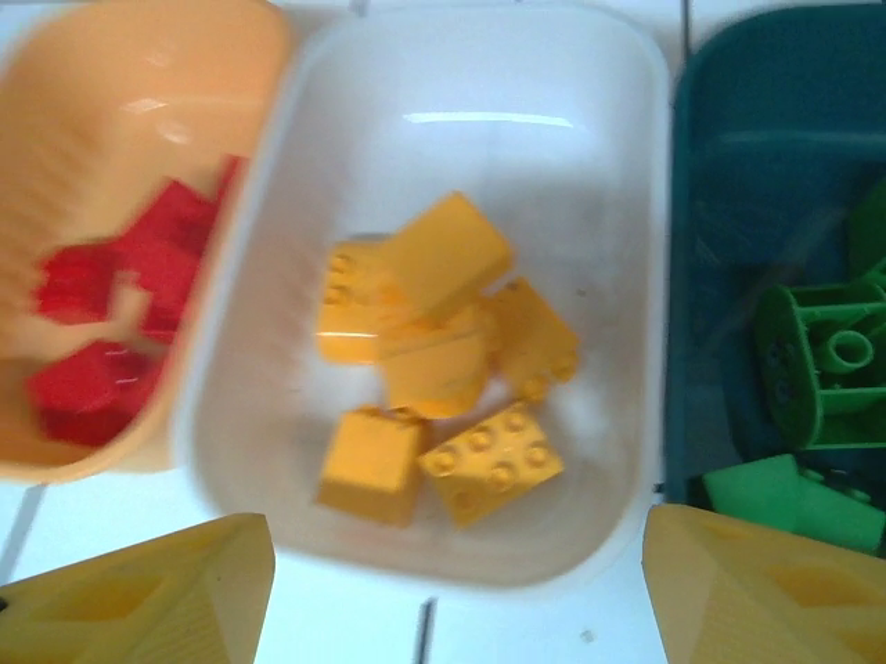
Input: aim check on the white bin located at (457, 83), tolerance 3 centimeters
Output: no
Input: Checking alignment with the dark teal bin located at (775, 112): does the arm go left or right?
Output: For alignment with the dark teal bin located at (775, 112), the direction of travel is right.
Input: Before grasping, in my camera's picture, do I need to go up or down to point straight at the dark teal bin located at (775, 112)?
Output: In my own camera frame, to point at the dark teal bin located at (775, 112) I have to go up.
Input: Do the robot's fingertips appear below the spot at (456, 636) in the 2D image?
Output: No.
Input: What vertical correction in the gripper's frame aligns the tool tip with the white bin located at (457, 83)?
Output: For the arm to point straight at the white bin located at (457, 83), its up/down shift in gripper coordinates is 6.5 centimeters up.
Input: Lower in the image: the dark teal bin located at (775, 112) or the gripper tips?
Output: The gripper tips are lower in the image.
